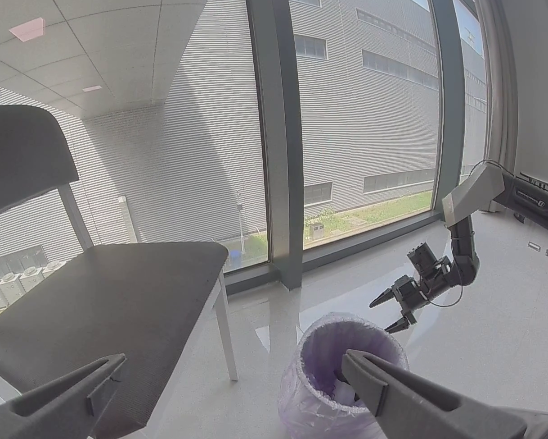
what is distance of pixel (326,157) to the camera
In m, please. Close to 1.056 m.
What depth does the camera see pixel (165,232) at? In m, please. Somewhere near 0.808 m.
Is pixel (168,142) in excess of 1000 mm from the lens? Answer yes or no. No.
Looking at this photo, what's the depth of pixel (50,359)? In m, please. Pixel (50,359) sits about 0.157 m away.
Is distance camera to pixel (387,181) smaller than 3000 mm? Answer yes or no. Yes.
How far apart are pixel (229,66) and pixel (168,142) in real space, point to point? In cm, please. Around 34.9 cm.
